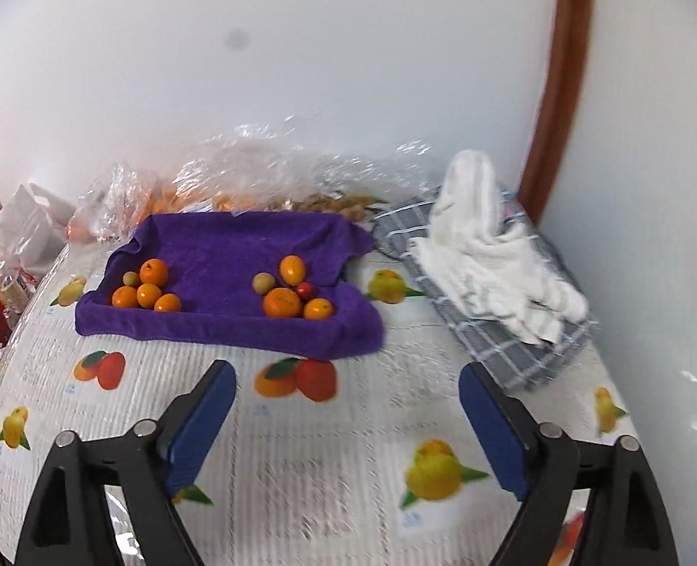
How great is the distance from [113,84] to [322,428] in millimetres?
658

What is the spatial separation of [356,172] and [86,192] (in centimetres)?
49.1

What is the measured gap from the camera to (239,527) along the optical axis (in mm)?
186

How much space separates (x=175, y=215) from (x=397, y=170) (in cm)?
35.2

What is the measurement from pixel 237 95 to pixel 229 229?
23.5cm

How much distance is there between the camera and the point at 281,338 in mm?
314

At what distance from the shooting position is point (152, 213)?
1.441 feet

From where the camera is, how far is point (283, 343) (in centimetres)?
31.7

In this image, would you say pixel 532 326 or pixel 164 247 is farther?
pixel 164 247

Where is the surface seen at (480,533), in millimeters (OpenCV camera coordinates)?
(115, 218, 187)

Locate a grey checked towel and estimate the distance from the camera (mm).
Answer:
(518, 362), 294 mm

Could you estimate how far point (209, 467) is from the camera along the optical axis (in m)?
0.223

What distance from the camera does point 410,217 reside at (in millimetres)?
454

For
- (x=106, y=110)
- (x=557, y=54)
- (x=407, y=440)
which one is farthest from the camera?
(x=106, y=110)

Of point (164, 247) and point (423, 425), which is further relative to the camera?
point (164, 247)

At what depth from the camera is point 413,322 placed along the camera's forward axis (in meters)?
0.364

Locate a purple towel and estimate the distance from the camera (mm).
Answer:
(220, 321), 304 mm

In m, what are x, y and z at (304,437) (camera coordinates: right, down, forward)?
(-0.039, 0.140, 0.257)

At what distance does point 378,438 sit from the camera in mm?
261
